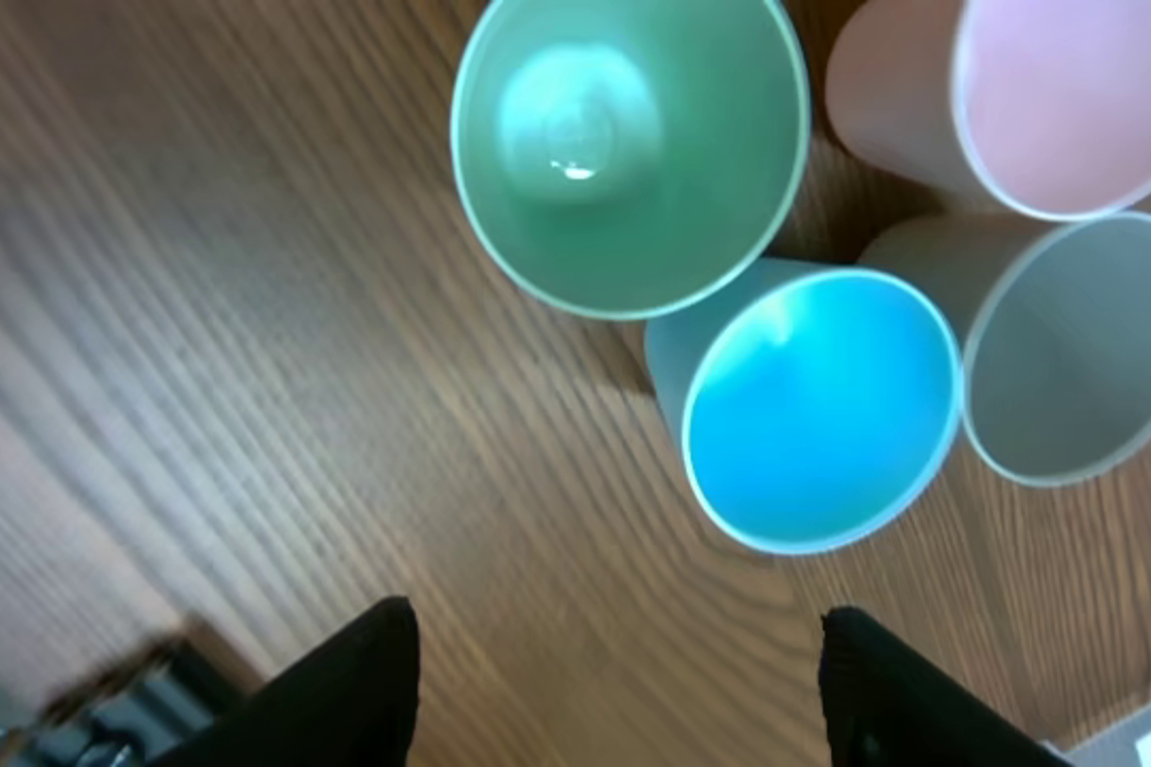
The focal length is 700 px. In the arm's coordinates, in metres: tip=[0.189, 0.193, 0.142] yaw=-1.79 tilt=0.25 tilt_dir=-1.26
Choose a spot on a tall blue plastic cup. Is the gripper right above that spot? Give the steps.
Tall blue plastic cup: at (804, 365)
Going straight down, the gripper lands at: (526, 341)
Gap right in the image ≈ 0.098 m
Gap up in the image ≈ -0.010 m
Image right, in the arm's axes = (cos(yaw), sin(yaw)) = (cos(-1.79), sin(-1.79)) = (-0.217, -0.976)
Image up, in the arm's axes = (-sin(yaw), cos(yaw)) = (0.976, -0.217)
Move = gap right × image right + gap up × image up = 0.098 × (-0.217, -0.976) + (-0.010) × (0.976, -0.217) = (-0.031, -0.093) m
Target = tip + move = (0.189, 0.193) + (-0.031, -0.093) = (0.158, 0.100) m
Distance to move = √((-0.031)² + (-0.093)²) = 0.098 m
Lined up (within 0.02 m)? 0.098 ≥ 0.02, so no
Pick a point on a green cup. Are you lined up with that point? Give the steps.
Green cup: at (634, 105)
Going straight down, the gripper lands at: (526, 341)
Gap right in the image ≈ 0.036 m
Gap up in the image ≈ 0.076 m
Image right, in the arm's axes = (cos(yaw), sin(yaw)) = (cos(-1.79), sin(-1.79)) = (-0.217, -0.976)
Image up, in the arm's axes = (-sin(yaw), cos(yaw)) = (0.976, -0.217)
Move = gap right × image right + gap up × image up = 0.036 × (-0.217, -0.976) + 0.076 × (0.976, -0.217) = (0.066, -0.052) m
Target = tip + move = (0.189, 0.193) + (0.066, -0.052) = (0.255, 0.141) m
Distance to move = √(0.066² + (-0.052)²) = 0.084 m
Lined up (within 0.02 m)? 0.084 ≥ 0.02, so no
